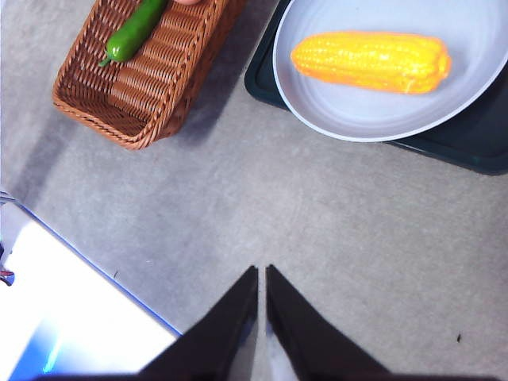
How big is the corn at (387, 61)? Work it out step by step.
Actual size: about 13.7 cm
Opposite edges: (291, 53), (450, 67)
Apparent size = sqrt((450 - 291)^2 + (67 - 53)^2) = 160 px
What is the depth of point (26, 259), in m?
0.488
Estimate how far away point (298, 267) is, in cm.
32.4
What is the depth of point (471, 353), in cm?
25.5
